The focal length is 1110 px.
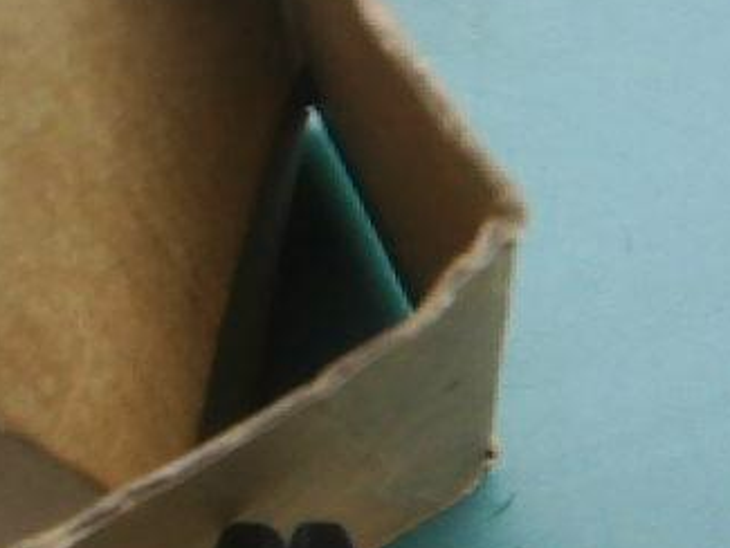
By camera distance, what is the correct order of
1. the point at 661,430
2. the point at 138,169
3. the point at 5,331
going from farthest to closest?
the point at 661,430
the point at 138,169
the point at 5,331

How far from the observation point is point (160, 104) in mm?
134

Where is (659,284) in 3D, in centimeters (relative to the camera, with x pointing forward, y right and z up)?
(27.0, 6.9, -0.3)

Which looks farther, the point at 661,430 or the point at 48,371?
the point at 661,430

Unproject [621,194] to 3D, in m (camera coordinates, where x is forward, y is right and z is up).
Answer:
(0.278, 0.062, 0.019)

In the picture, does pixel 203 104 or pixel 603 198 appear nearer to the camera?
pixel 203 104

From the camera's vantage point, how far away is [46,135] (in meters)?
0.110

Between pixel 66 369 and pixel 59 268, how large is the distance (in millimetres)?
10

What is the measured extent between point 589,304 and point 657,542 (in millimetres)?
57

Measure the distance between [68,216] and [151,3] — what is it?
33 millimetres

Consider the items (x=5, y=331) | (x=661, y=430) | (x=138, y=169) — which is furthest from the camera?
(x=661, y=430)

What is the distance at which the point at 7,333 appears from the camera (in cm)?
10.1

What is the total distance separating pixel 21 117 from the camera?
107 millimetres

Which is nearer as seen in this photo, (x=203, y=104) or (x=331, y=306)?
(x=203, y=104)

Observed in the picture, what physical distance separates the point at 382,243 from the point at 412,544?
0.072 m

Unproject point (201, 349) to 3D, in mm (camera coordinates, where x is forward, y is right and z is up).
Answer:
(140, -21, -10)

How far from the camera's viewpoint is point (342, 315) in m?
0.274

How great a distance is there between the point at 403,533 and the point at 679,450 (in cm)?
6.5

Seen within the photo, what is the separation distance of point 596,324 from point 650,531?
4.9 cm

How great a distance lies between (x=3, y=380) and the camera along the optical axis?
0.327 ft

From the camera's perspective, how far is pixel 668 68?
287 millimetres

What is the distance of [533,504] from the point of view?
0.257 metres

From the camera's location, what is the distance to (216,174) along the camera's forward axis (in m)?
0.151
